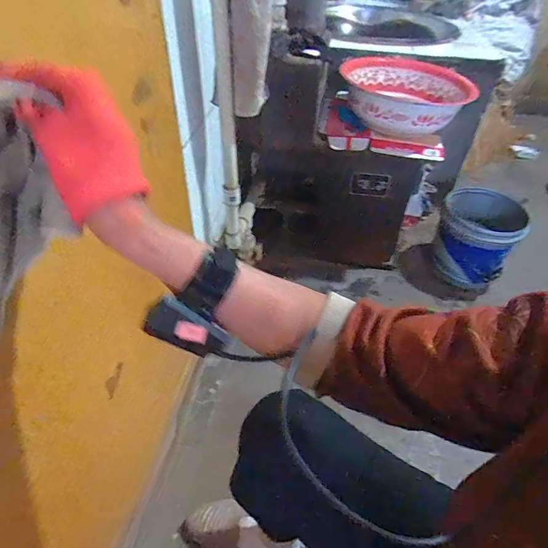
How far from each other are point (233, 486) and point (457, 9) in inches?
90.55

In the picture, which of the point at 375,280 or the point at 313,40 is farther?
the point at 375,280

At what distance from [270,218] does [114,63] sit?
0.955m

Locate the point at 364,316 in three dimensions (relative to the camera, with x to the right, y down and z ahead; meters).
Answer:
(0.082, 0.038, 0.343)

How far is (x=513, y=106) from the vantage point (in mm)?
2313

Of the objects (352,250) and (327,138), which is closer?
(327,138)

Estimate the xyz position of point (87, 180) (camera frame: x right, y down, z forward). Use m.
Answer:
(-0.142, -0.071, 0.290)

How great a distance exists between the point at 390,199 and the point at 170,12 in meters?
0.865

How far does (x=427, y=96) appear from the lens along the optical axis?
48.99 inches

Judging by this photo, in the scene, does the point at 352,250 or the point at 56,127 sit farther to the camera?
the point at 352,250

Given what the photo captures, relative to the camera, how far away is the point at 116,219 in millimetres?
303

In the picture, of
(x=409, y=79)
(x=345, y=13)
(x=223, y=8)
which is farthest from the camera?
(x=345, y=13)

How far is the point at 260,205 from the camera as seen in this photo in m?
1.459

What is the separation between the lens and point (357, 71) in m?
1.202

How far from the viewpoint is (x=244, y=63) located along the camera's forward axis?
2.533ft

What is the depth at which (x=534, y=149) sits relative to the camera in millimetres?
2193

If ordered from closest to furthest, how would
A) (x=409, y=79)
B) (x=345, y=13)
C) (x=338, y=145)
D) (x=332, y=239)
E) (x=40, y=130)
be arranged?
(x=40, y=130), (x=338, y=145), (x=409, y=79), (x=332, y=239), (x=345, y=13)

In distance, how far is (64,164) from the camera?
0.284 meters

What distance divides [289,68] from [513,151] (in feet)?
5.488

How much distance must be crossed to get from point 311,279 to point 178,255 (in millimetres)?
1017

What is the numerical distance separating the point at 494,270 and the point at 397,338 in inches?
45.28

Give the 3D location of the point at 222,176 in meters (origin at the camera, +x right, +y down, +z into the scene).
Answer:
(-0.128, -0.243, 0.948)

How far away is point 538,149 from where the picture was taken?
2218mm
